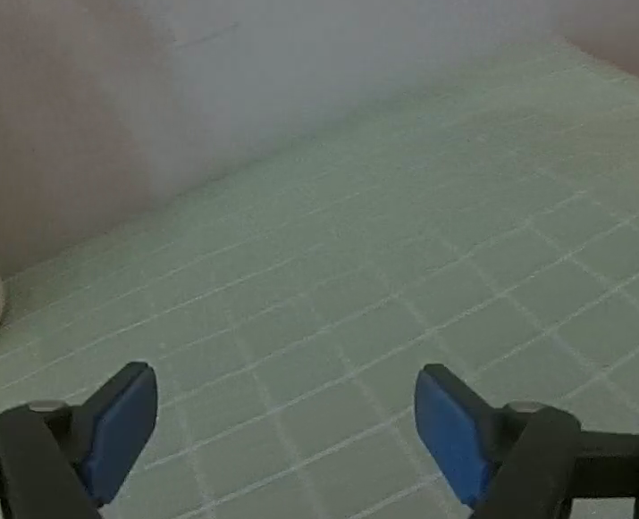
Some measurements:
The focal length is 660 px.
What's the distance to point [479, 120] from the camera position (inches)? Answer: roughly 16.7 inches
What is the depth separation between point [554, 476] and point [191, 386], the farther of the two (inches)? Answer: roughly 8.6 inches
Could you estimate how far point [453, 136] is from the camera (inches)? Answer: roughly 16.4 inches
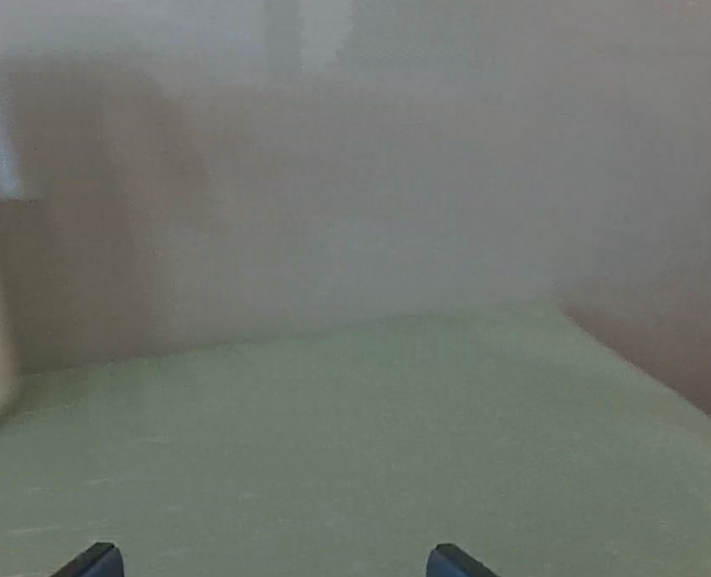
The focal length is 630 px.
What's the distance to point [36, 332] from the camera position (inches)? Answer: roughly 17.8 inches
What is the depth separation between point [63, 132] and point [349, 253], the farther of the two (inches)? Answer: roughly 3.7 inches
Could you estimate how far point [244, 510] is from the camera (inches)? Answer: roughly 11.1 inches
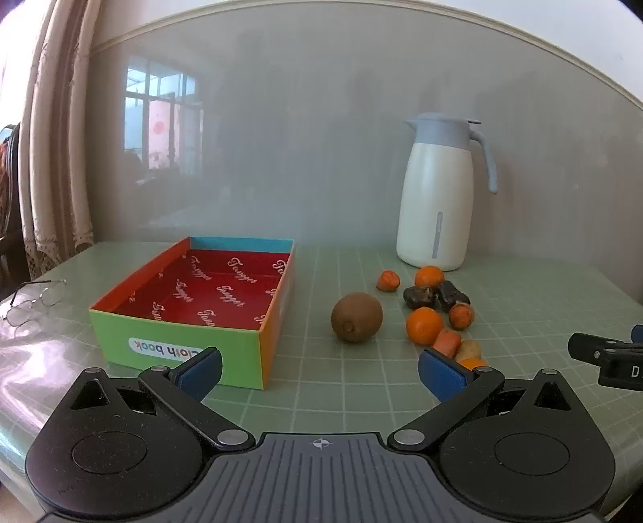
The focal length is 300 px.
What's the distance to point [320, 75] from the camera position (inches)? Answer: roughly 19.2 inches
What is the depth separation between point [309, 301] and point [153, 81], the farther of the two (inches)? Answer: roughly 4.7 inches
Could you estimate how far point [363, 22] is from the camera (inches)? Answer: roughly 17.1 inches
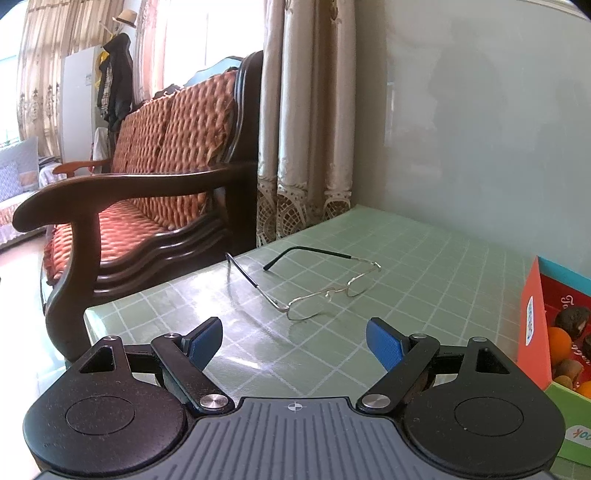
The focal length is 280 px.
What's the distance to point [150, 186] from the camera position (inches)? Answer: roughly 18.7 inches
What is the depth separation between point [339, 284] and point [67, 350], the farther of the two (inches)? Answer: roughly 5.9 inches
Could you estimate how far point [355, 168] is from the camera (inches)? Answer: roughly 24.1 inches
